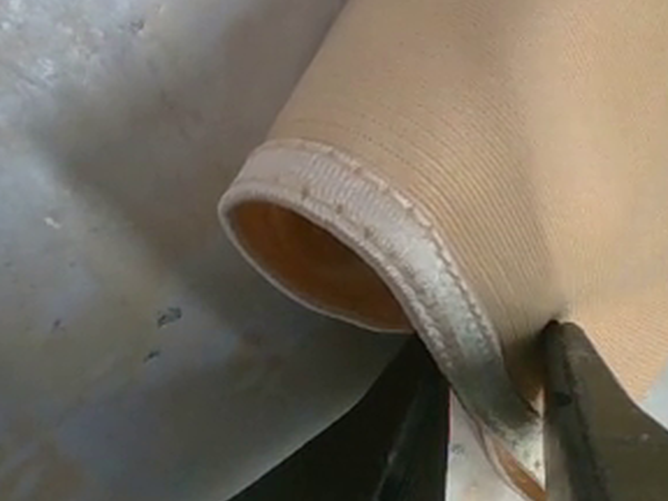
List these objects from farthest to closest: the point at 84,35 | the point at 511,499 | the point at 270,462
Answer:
the point at 511,499, the point at 270,462, the point at 84,35

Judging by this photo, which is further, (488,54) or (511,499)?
(511,499)

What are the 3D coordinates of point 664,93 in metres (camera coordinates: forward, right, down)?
(0.141, 0.048, -0.023)

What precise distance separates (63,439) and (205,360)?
19 mm

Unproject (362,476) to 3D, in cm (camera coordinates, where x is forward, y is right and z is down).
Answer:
(9.0, 0.3, 2.0)

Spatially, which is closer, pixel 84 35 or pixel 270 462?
pixel 84 35

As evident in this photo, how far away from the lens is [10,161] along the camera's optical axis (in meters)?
0.108

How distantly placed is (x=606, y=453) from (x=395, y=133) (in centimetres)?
4.5

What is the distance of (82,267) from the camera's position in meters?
0.116

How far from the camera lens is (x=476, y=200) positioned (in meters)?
0.121

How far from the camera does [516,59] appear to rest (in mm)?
122

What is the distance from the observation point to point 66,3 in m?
0.108

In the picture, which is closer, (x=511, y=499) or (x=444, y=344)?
(x=444, y=344)

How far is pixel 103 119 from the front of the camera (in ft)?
0.371

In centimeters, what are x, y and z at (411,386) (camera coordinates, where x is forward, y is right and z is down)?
(11.6, 0.9, 1.6)

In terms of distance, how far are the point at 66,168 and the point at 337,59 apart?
34 millimetres

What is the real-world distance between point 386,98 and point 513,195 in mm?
21

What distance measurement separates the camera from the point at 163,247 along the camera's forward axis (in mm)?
121

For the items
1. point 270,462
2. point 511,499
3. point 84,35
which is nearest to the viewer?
point 84,35

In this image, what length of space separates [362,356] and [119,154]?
0.048m

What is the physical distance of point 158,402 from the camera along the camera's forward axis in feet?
0.414

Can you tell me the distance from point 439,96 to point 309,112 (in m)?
0.015

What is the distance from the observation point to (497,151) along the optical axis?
12.2cm
